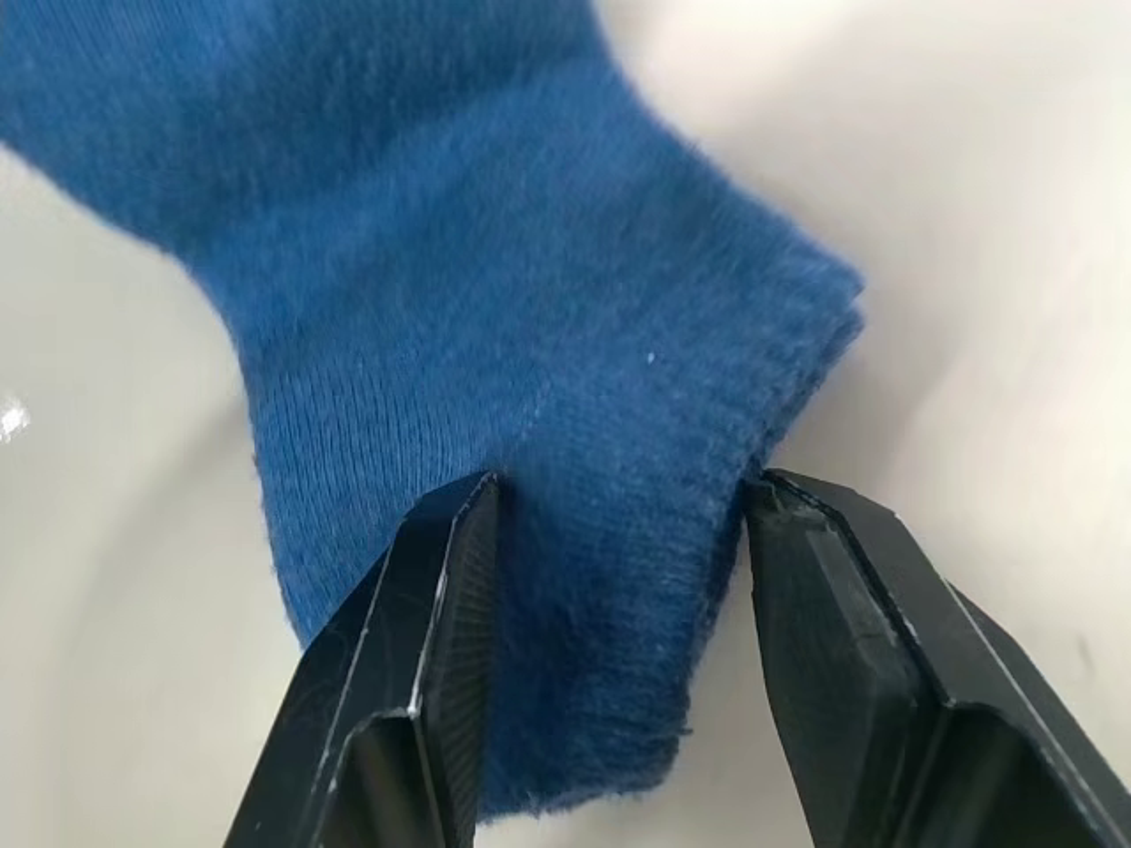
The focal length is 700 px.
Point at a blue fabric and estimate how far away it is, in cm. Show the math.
Position in the image: (465, 264)
Opposite edges: (258, 466), (631, 94)
Size in pixels = sqrt((631 - 258)**2 + (466 - 94)**2) = 527 px
Real size ~ 7.9 cm
Depth = focal length * real size / size in pixels = 700 * 7.9 / 527 = 10.5 cm
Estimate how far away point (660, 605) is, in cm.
8.6
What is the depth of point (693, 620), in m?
0.086
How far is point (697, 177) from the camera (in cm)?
10.0
